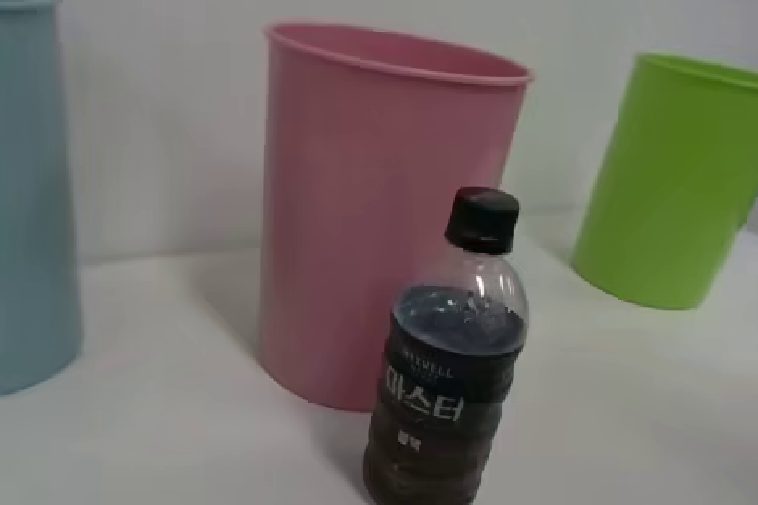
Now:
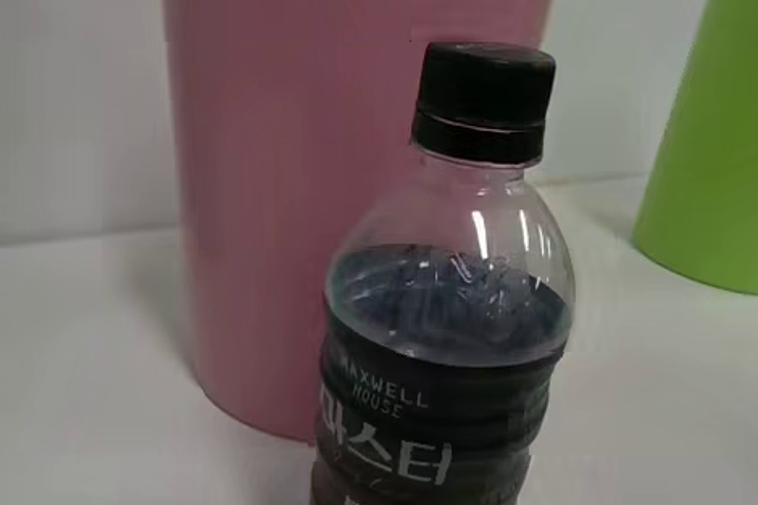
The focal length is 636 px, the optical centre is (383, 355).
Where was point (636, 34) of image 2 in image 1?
[574, 100]
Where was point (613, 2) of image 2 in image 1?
[556, 77]
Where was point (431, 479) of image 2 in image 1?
[451, 418]
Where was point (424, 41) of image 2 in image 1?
[440, 166]
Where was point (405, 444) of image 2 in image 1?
[439, 398]
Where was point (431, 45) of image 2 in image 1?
[458, 194]
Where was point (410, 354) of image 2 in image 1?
[443, 348]
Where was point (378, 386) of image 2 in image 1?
[426, 366]
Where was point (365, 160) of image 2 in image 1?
[401, 232]
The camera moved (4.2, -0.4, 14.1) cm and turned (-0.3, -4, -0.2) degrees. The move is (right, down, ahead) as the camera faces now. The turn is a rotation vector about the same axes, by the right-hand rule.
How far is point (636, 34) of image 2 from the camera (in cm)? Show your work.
Match in image 1: (574, 100)
Lens distortion: small
Corrected for the turn = (574, 100) rotated by (0.3, 4, 0.2) degrees = (625, 91)
Parallax in y = 91 - 34 = 57 px
Pixels from centre = 91 - 355 = -264 px
Depth = (focal length × move down - pixels from centre × move ahead) / parallax = (636 × (-0.4) - (-264) × 14.1) / 57 = (-254.4 - (-3722.4)) / 57 = 3468 / 57 = 60.8 cm
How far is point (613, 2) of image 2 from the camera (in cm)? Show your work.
Match in image 1: (556, 77)
Lens distortion: small
Corrected for the turn = (556, 77) rotated by (0.3, 4, 0.2) degrees = (606, 68)
Parallax in y = 68 - 2 = 66 px
Pixels from centre = 68 - 355 = -287 px
Depth = (focal length × move down - pixels from centre × move ahead) / parallax = (636 × (-0.4) - (-287) × 14.1) / 66 = (-254.4 - (-4046.7)) / 66 = 3792.3 / 66 = 57.5 cm
